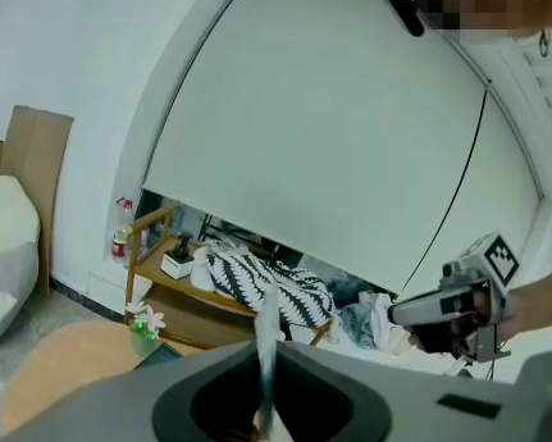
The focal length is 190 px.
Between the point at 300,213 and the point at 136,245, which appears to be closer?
the point at 136,245

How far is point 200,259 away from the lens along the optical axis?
0.629m

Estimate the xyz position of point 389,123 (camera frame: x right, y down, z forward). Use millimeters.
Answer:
(624, -551, 955)

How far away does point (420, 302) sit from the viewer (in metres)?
0.189

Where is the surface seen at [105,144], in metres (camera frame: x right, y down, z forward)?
(-0.706, -0.351, 0.637)

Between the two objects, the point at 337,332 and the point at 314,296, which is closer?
the point at 314,296

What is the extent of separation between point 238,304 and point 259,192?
59.5 centimetres

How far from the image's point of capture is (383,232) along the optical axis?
1.089 metres

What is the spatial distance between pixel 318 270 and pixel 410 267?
0.751 metres

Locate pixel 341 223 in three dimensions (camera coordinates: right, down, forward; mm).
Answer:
(362, 10, 1049)

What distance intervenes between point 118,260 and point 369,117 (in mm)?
1487

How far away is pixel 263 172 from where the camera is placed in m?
0.949

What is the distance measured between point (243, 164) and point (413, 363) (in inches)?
71.51

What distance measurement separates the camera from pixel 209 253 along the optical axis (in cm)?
63.1

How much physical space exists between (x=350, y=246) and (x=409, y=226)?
0.428 m

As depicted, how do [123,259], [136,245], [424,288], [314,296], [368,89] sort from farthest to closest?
[424,288] > [368,89] > [123,259] > [314,296] > [136,245]

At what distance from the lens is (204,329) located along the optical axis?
2.109 feet

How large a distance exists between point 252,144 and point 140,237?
66.5 centimetres

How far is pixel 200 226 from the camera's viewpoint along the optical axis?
5.084 ft

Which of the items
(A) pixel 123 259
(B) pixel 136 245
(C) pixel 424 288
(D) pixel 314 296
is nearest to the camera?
(B) pixel 136 245

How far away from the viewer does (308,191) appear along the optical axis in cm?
99.3

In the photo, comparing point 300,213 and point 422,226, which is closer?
point 300,213

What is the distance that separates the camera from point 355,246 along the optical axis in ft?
3.573
